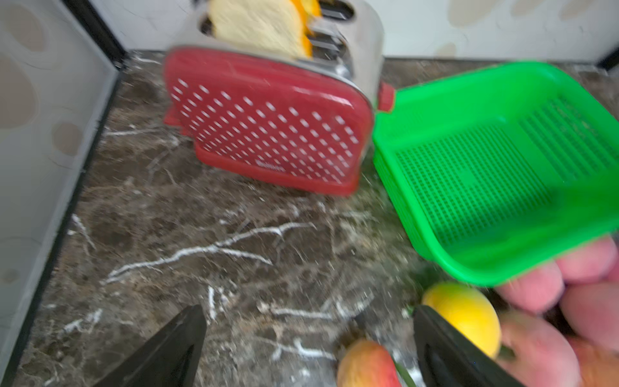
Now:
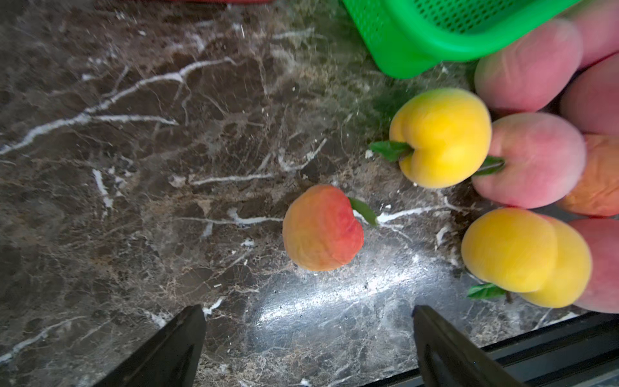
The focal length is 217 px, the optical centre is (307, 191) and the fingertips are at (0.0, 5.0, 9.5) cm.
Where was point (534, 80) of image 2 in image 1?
[530, 292]
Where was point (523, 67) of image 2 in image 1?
[521, 283]
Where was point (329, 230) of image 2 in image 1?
out of view
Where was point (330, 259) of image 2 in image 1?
out of view
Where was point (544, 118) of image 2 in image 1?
[541, 327]
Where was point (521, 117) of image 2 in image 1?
[522, 318]
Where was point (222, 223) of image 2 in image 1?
[289, 350]
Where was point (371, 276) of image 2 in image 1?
out of view
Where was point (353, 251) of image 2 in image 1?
out of view
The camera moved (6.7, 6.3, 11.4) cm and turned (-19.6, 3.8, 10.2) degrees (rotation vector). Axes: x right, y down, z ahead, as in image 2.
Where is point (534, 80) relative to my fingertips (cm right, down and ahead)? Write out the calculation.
In image 1: (530, 292)
Lens distortion: small, but non-square pixels can throw off triangulation
Depth by eye ~ 19.4 cm
Right of the camera ~ 20.4 cm
Down from the camera ~ -9.3 cm
Offset = (right, down, depth) - fingertips = (20.4, -9.3, 19.4) - (0.0, 5.0, 9.5) = (20.4, -14.3, 9.9) cm
Would closing now pinch that exact spot? no
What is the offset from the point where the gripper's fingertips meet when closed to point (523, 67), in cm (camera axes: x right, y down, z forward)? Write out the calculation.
In image 1: (521, 283)
Lens distortion: small, but non-square pixels can throw off triangulation
Depth by eye ~ 19.5 cm
Right of the camera ~ 19.5 cm
Down from the camera ~ -10.5 cm
Offset = (right, down, depth) - fingertips = (19.5, -10.5, 19.5) - (0.0, 5.0, 9.5) = (19.5, -15.5, 10.0) cm
Would closing now pinch that exact spot? no
